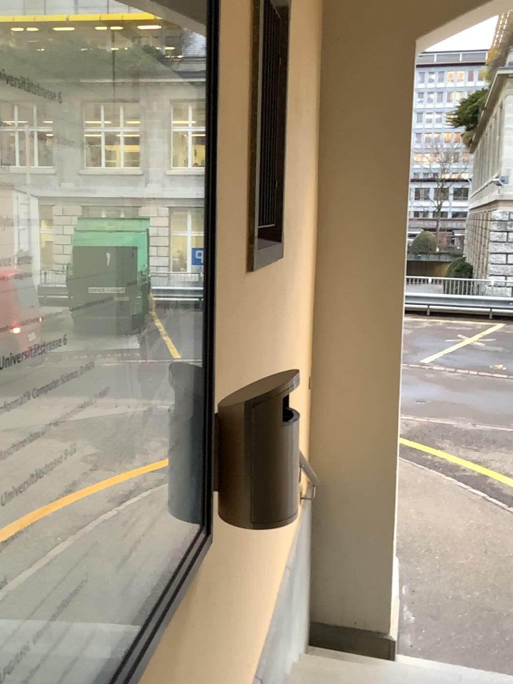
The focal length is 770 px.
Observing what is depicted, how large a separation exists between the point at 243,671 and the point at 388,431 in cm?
216

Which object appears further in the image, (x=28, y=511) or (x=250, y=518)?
(x=250, y=518)

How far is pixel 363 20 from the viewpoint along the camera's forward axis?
3.83 meters

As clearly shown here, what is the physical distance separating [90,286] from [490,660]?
13.9ft

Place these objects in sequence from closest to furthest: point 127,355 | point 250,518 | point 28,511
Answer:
point 28,511
point 127,355
point 250,518

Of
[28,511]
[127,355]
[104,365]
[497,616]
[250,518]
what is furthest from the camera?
[497,616]

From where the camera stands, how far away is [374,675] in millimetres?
3414

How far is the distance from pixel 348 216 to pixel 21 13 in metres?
3.41

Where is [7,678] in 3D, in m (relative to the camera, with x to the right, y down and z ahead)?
(-0.24, 0.32, 0.74)

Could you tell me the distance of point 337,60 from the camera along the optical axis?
389 cm

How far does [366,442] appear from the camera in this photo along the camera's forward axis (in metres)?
4.16

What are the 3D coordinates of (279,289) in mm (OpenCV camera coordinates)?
(83, -190, 2781)

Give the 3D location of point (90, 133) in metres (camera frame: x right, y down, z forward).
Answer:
(-0.19, -0.24, 0.87)

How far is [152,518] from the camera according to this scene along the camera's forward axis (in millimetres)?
1204

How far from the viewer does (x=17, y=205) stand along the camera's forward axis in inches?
27.7

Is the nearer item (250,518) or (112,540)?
(112,540)

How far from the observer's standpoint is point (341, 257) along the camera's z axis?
13.2ft

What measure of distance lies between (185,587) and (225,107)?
1.05m

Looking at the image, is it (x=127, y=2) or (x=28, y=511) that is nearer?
(x=28, y=511)

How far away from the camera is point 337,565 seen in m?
4.28

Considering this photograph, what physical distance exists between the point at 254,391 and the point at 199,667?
607 millimetres

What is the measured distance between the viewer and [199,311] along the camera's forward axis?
1.40m

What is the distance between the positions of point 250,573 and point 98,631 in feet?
4.54
